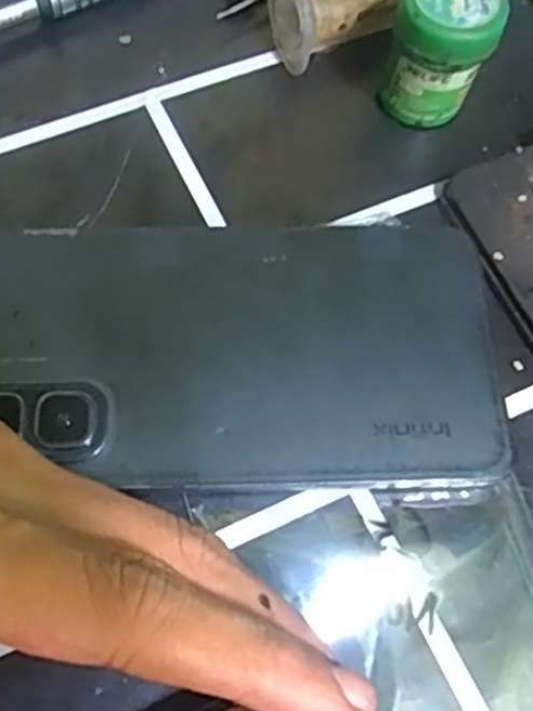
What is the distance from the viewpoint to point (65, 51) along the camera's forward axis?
9.70 inches

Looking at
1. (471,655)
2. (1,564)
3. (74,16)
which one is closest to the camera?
(1,564)

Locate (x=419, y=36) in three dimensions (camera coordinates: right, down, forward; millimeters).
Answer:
(44, -93, 208)

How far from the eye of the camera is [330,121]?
240 mm

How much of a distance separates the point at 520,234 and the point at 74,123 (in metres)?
0.14

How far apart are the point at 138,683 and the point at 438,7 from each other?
7.79 inches

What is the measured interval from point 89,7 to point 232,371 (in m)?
0.15

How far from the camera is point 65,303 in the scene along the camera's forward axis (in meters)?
0.19

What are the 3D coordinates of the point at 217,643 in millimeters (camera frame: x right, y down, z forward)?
(-8, 45, 112)

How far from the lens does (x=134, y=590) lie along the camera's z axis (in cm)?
10.9

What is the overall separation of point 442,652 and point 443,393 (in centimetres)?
6.3

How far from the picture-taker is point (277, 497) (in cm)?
18.6

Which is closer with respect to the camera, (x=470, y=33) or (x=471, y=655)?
(x=471, y=655)

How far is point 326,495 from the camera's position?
0.19 meters

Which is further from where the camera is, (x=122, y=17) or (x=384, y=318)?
(x=122, y=17)

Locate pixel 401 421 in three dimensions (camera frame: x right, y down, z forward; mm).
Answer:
(35, 17, 188)

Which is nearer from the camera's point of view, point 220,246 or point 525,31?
point 220,246

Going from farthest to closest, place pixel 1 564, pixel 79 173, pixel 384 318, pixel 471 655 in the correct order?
pixel 79 173 → pixel 384 318 → pixel 471 655 → pixel 1 564

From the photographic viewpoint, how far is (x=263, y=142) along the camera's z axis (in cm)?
23.2

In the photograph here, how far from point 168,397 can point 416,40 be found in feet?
0.41

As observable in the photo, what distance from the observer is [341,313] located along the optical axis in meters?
0.20

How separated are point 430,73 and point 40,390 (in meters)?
0.15

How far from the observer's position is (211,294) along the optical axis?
0.20 m
